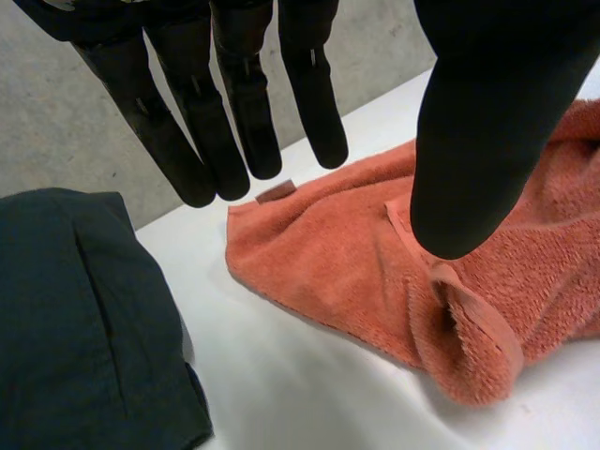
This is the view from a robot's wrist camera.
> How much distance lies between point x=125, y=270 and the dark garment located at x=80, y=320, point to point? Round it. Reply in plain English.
The distance from point x=125, y=270 to the dark garment located at x=80, y=320 is 5 cm.
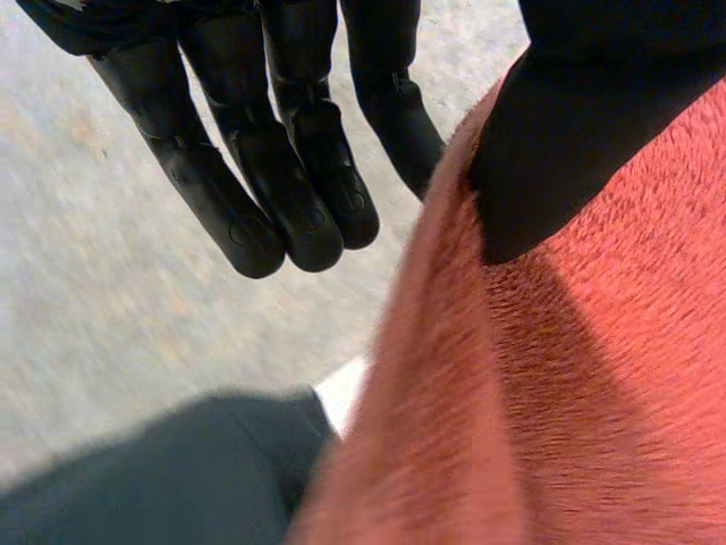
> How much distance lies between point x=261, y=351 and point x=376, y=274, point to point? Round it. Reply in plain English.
The distance from point x=261, y=351 to point x=376, y=274 is 18 cm.
